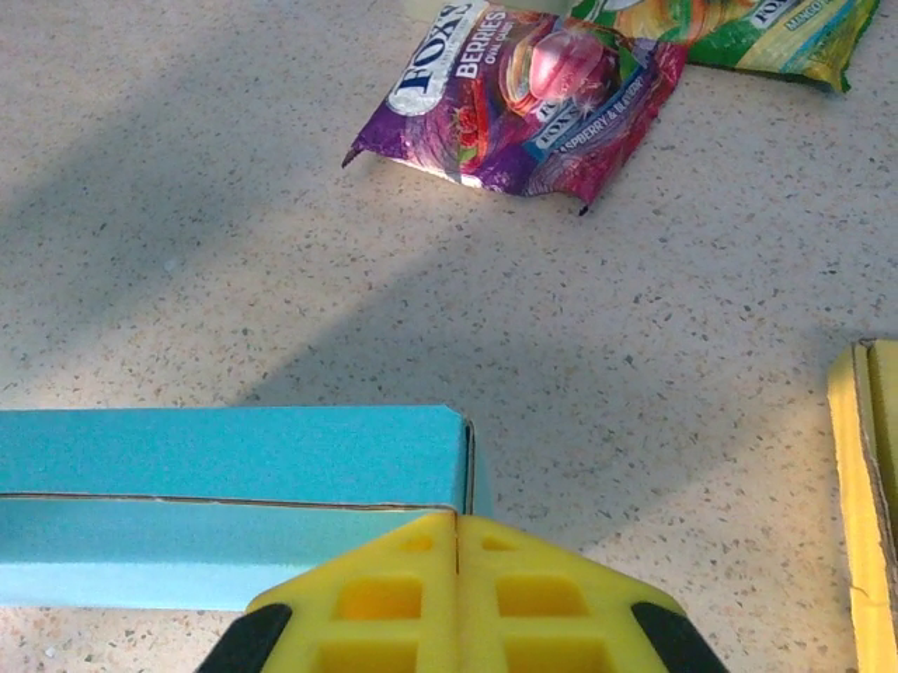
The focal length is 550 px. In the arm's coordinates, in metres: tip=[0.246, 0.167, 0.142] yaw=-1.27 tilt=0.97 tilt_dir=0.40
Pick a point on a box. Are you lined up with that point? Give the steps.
Box: pixel (135, 508)
Where the gripper would land if lowered straight down: (509, 598)
Gap right in the image ≈ -0.062 m
Gap up in the image ≈ 0.008 m
Image right, in the arm's axes = (cos(yaw), sin(yaw)) = (cos(-1.27), sin(-1.27)) = (0.296, -0.955)
Image up, in the arm's axes = (-sin(yaw), cos(yaw)) = (0.955, 0.296)
Move = gap right × image right + gap up × image up = -0.062 × (0.296, -0.955) + 0.008 × (0.955, 0.296) = (-0.011, 0.062) m
Target = tip + move = (0.246, 0.167) + (-0.011, 0.062) = (0.235, 0.229) m
Length of the move = √((-0.011)² + 0.062²) = 0.063 m
Lined up (within 0.02 m)? 0.063 ≥ 0.02, so no
